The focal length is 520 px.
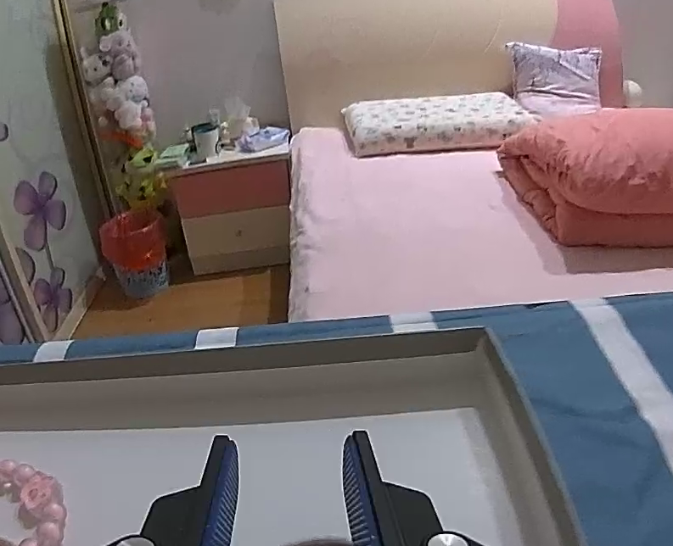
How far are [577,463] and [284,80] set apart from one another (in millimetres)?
1992

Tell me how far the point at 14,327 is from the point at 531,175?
159.0 centimetres

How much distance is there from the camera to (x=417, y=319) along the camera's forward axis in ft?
1.132

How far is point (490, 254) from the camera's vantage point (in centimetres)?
108.0

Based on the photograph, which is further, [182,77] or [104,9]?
[182,77]

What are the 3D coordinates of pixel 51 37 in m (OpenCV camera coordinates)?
(-1.123, -0.988, 1.746)

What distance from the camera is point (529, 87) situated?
192.8 cm

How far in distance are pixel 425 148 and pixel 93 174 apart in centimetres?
142.4

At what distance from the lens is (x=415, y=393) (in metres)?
0.272

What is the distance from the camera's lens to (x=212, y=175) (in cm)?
186.5

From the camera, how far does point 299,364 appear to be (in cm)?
27.8

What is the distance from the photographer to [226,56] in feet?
6.545

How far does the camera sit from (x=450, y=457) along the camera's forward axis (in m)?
0.236

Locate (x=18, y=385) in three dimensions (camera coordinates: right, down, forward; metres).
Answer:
(-0.198, 0.067, 0.278)

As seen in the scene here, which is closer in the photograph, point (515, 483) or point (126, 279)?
point (515, 483)

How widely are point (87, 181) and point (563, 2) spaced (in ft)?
7.150

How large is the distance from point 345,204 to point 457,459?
3.846 feet

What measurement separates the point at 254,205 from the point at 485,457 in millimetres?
1763

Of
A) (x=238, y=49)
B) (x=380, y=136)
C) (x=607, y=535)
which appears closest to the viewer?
(x=607, y=535)

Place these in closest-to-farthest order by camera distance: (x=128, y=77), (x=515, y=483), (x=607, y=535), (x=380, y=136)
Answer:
(x=607, y=535) < (x=515, y=483) < (x=380, y=136) < (x=128, y=77)

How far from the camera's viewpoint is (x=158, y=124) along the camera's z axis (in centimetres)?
209.4

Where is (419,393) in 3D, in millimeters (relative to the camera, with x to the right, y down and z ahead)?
(45, 64, 272)

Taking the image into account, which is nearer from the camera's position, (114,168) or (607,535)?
(607,535)
